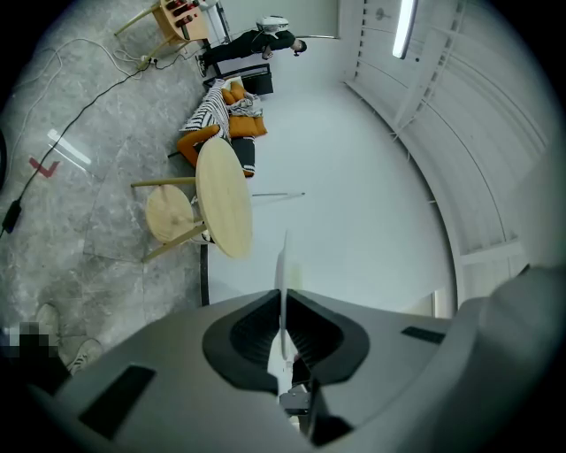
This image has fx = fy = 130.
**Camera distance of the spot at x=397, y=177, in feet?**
The spot at x=397, y=177 sits about 4 feet away.

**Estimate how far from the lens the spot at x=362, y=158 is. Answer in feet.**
4 feet.

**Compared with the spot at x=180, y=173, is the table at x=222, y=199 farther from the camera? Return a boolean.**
False

